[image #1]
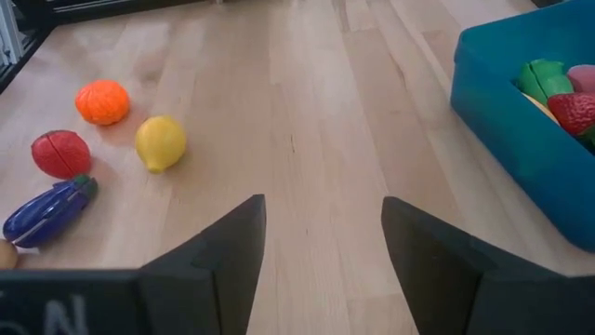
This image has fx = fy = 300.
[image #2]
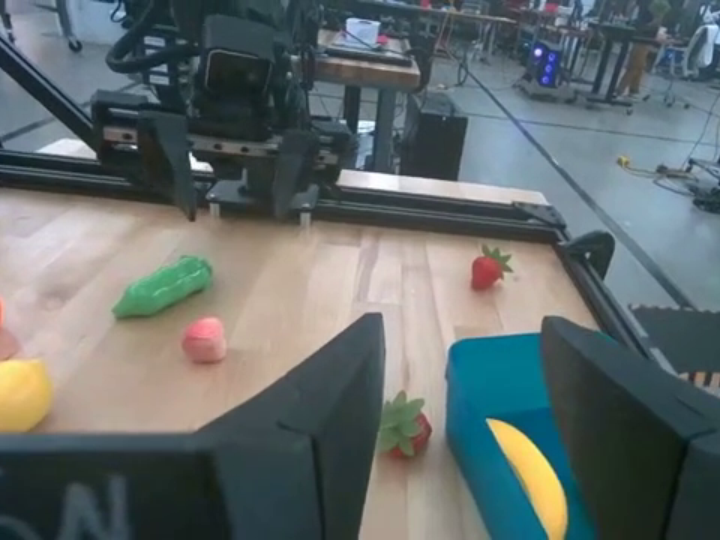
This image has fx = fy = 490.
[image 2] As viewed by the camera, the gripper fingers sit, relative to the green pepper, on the right.
